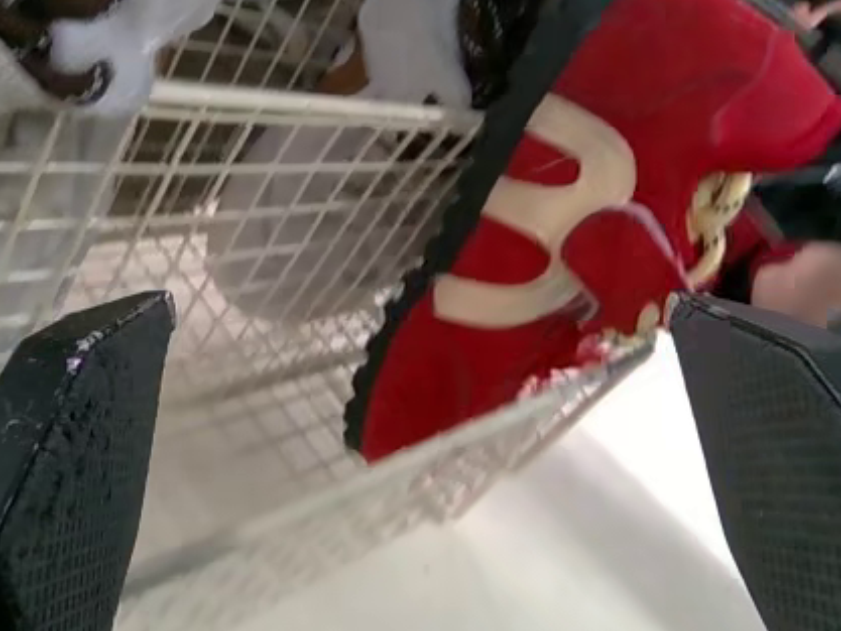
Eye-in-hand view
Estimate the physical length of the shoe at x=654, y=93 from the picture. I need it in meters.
Roughly 0.158 m
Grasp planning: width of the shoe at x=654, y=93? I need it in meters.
Roughly 0.062 m
